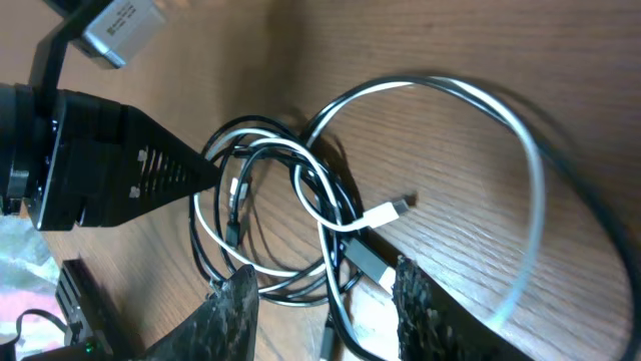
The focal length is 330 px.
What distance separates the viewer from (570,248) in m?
0.14

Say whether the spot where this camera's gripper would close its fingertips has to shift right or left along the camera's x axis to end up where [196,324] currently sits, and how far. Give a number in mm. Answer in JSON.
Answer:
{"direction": "left", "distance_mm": 24}

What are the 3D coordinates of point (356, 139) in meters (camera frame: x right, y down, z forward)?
(0.024, -0.025, 0.205)

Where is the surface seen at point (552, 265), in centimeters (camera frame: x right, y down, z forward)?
(10.1, 3.7, 13.8)

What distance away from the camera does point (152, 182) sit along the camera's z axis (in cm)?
19.0

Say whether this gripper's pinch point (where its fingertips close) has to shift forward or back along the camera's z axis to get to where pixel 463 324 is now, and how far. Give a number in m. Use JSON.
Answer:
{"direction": "back", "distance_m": 0.032}

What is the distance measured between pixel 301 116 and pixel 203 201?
0.432 ft

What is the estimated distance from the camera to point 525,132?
0.473 feet

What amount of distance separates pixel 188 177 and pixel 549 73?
0.676 feet

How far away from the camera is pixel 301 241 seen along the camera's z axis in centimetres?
22.5

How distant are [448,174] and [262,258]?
0.15 metres

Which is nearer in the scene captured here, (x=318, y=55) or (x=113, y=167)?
(x=113, y=167)

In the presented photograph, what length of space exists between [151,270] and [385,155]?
0.30 meters

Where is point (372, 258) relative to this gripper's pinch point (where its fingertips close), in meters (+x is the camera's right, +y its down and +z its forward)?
(0.030, 0.008, 0.083)

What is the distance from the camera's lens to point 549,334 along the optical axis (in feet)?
0.45

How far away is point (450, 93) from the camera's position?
171mm

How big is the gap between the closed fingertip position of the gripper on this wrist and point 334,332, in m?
0.12

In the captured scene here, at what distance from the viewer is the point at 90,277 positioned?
462 mm

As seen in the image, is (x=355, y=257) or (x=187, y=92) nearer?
(x=355, y=257)

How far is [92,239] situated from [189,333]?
513 mm

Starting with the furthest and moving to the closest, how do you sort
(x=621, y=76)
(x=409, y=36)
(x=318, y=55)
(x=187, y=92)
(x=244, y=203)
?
(x=187, y=92) → (x=244, y=203) → (x=318, y=55) → (x=409, y=36) → (x=621, y=76)

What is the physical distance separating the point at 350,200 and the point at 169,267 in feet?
0.76

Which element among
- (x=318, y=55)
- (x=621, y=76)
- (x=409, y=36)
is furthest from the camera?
(x=318, y=55)

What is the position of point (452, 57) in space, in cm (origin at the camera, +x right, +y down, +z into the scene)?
(7.2, -6.5, 17.2)

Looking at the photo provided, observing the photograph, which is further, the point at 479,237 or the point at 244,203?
the point at 244,203

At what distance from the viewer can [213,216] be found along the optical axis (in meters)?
0.29

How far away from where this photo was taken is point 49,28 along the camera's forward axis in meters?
0.63
